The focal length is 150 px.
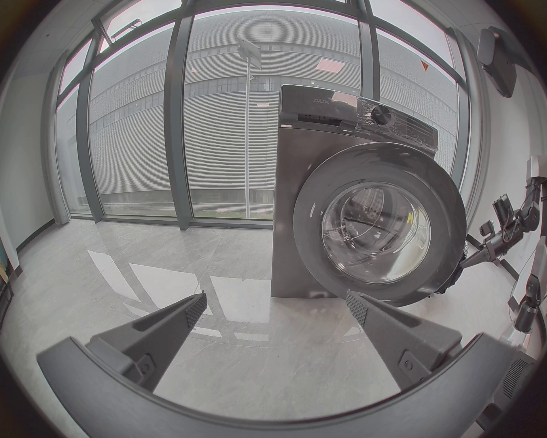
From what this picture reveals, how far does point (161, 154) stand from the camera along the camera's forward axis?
3.411 ft

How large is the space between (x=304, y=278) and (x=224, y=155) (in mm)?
1032

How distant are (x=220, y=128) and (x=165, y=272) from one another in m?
1.07

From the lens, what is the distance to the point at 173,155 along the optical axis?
951 millimetres

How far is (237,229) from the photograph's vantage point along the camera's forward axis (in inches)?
50.52

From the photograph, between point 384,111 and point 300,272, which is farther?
point 300,272

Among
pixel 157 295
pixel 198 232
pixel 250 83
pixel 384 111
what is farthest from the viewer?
pixel 198 232

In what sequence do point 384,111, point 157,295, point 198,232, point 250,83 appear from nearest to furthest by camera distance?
point 384,111 < point 157,295 < point 250,83 < point 198,232

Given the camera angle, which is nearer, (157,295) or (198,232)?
(157,295)

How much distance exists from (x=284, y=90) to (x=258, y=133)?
0.77 metres

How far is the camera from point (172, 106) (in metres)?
0.80

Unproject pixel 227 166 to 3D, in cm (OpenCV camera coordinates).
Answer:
(-36.3, -41.6, 113.3)

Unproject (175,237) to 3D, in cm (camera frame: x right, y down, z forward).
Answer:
(-82.0, 15.2, 111.7)

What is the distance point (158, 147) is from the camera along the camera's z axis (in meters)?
1.01

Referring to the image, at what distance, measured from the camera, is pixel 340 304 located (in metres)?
0.65

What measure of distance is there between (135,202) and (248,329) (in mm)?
1643

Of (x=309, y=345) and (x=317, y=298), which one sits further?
(x=317, y=298)

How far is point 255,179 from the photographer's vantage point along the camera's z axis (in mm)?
1177

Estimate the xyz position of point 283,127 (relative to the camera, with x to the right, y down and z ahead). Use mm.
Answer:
(26, -246, 365)

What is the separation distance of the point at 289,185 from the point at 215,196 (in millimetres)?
983

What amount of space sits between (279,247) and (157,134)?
1.36m

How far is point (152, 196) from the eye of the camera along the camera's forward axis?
1207 mm

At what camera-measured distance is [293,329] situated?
54.1cm
